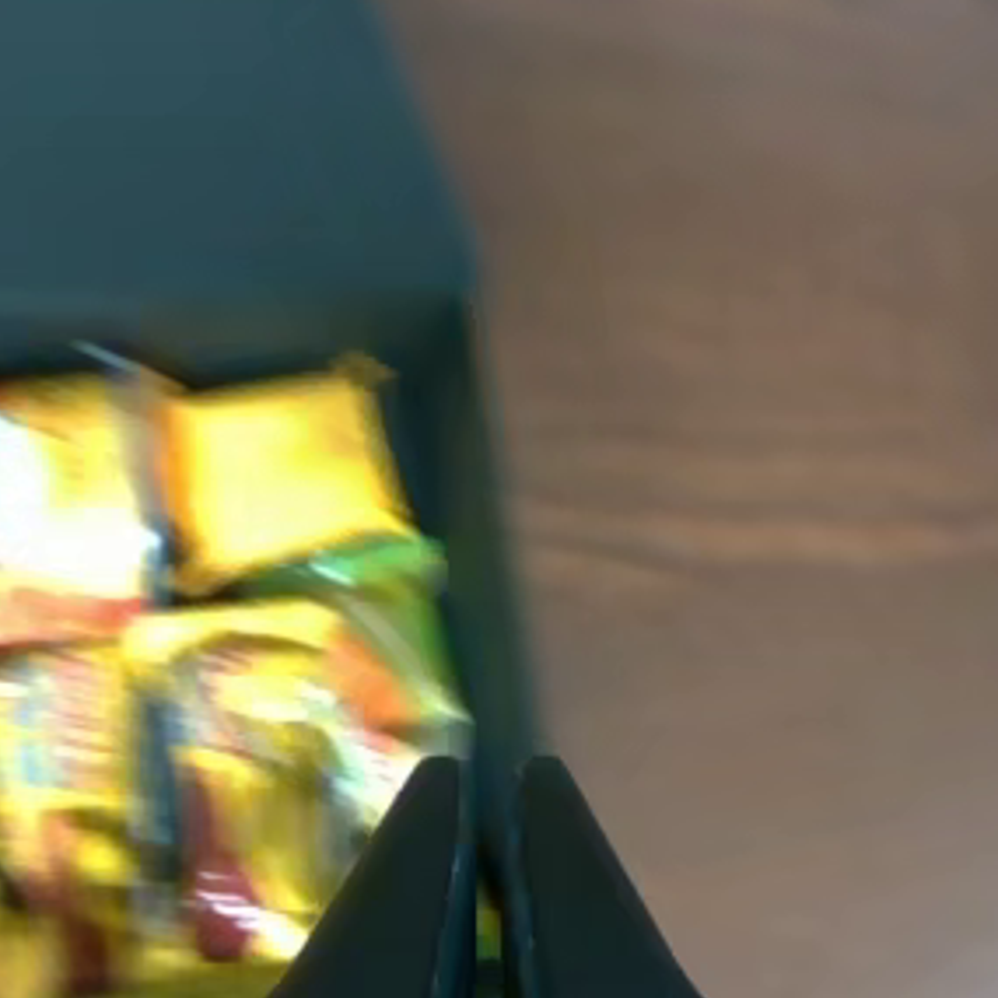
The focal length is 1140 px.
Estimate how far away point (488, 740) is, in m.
0.319
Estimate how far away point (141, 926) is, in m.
0.284
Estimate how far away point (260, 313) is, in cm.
29.8
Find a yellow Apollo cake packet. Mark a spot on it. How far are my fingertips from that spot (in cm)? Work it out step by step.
Where the fingertips would meet: pixel (472, 814), depth ≈ 9.5 cm
Yellow Apollo cake packet: pixel (278, 449), depth ≈ 33.0 cm
Forward = object depth - fingertip depth = 33.0 - 9.5 = 23.5 cm
Right of the fingertips ≈ -5.9 cm
Down from the fingertips ≈ -2.3 cm
Total distance = sqrt(forward^2 + right^2 + down^2) = sqrt(23.5^2 + (-5.9)^2 + (-2.3)^2) = 24.3 cm
